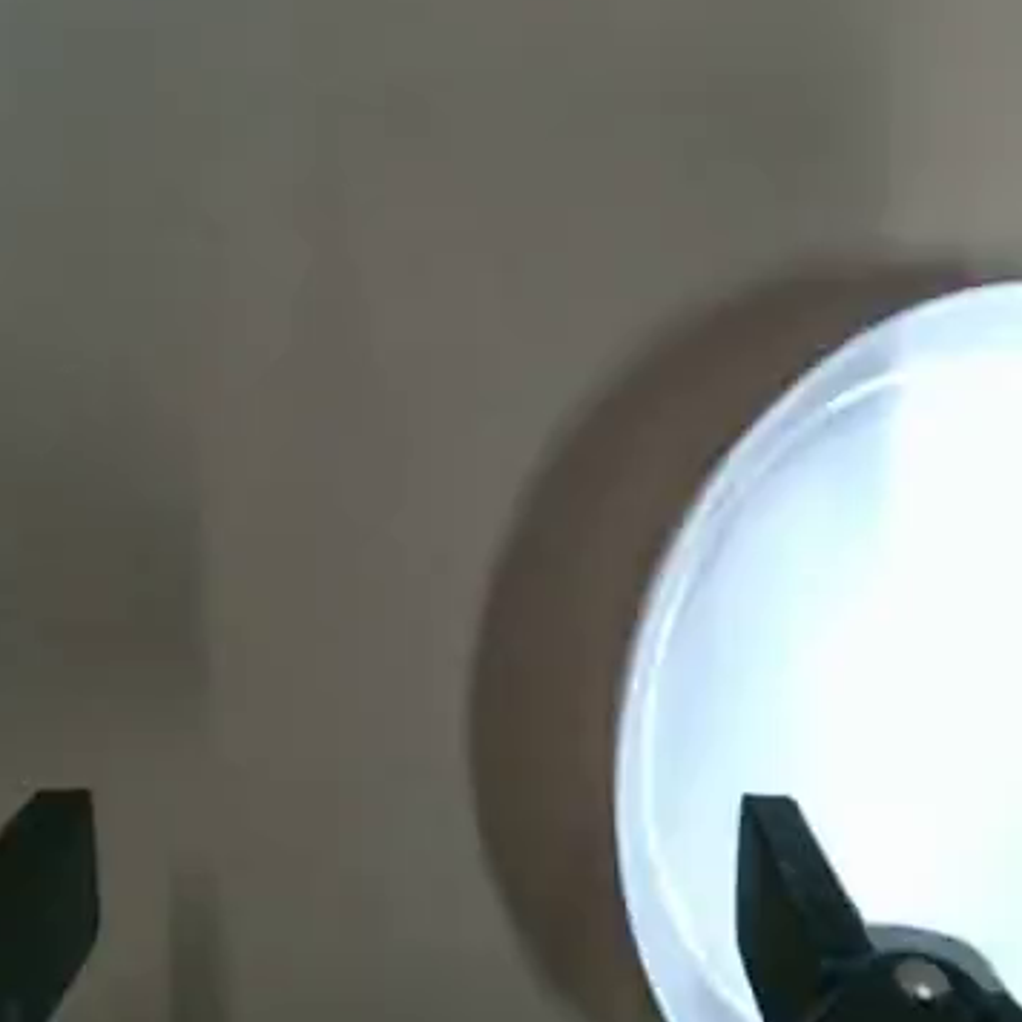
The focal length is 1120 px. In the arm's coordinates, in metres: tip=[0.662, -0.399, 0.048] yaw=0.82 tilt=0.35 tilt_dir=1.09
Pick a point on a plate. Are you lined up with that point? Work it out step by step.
Plate: pixel (1003, 601)
Spot straight below the gripper: (353, 724)
Gap right in the image ≈ 0.139 m
Gap up in the image ≈ 0.015 m
Image right, in the arm's axes = (cos(yaw), sin(yaw)) = (cos(0.82), sin(0.82)) = (0.682, 0.731)
Image up, in the arm's axes = (-sin(yaw), cos(yaw)) = (-0.731, 0.682)
Move = gap right × image right + gap up × image up = 0.139 × (0.682, 0.731) + 0.015 × (-0.731, 0.682) = (0.084, 0.112) m
New position = tip + move = (0.662, -0.399) + (0.084, 0.112) = (0.746, -0.287) m
Distance to move = √(0.084² + 0.112²) = 0.140 m
Lined up (within 0.02 m)? 0.140 ≥ 0.02, so no
